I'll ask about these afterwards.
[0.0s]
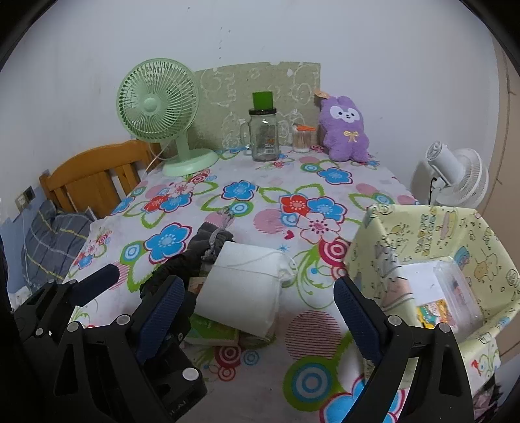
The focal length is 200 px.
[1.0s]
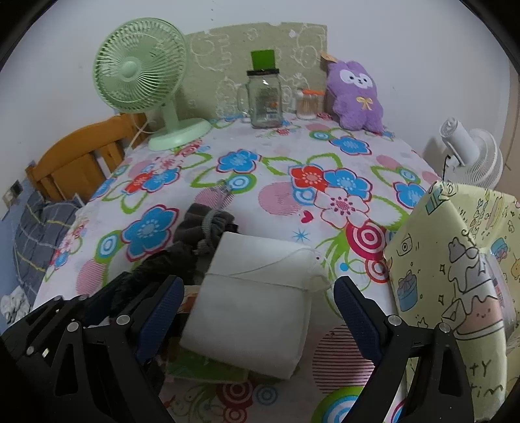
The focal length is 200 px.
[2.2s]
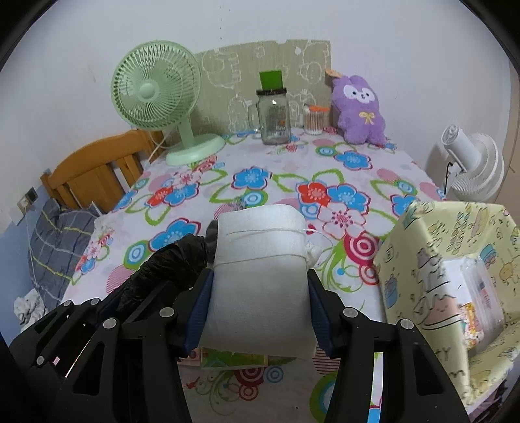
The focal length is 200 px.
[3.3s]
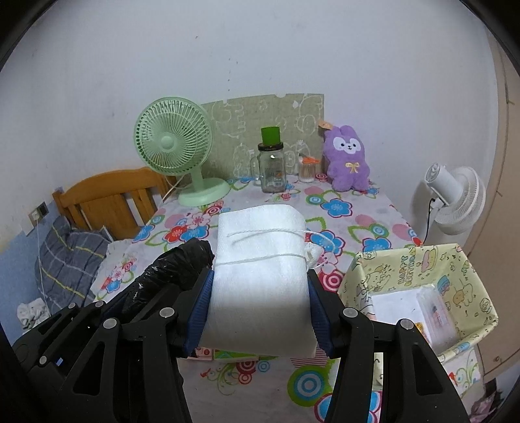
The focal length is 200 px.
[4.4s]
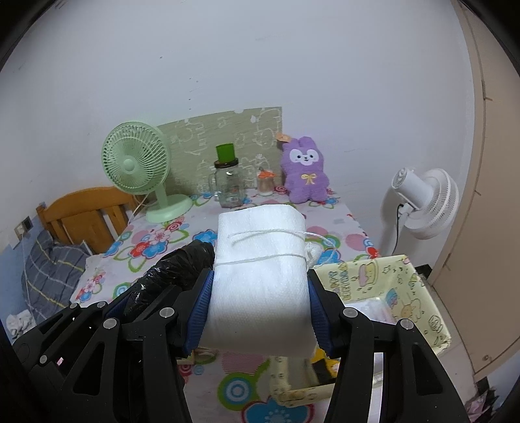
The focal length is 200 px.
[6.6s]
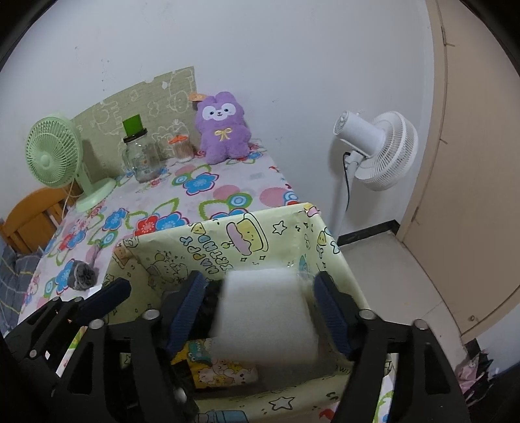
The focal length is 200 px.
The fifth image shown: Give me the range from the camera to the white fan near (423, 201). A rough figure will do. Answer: 21 in
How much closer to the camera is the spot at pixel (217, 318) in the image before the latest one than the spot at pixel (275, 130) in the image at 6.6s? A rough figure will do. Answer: 21 in
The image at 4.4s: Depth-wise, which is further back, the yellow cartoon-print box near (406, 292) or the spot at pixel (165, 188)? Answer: the spot at pixel (165, 188)
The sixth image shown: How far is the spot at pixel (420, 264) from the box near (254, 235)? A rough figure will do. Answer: 51 in
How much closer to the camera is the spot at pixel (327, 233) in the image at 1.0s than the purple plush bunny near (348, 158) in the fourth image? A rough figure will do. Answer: 13 in
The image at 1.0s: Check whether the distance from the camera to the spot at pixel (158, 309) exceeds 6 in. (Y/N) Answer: N
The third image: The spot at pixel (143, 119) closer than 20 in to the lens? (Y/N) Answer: Y
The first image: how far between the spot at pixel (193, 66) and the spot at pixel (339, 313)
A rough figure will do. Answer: 28 in
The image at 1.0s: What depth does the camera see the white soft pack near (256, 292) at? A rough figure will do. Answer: 4 in
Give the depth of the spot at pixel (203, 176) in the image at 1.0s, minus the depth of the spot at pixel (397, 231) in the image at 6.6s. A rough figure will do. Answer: -32 in
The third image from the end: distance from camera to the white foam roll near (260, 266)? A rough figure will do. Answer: 4 in
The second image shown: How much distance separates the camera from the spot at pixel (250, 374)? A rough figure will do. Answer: 5 in
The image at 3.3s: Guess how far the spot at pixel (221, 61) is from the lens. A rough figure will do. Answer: 19 in
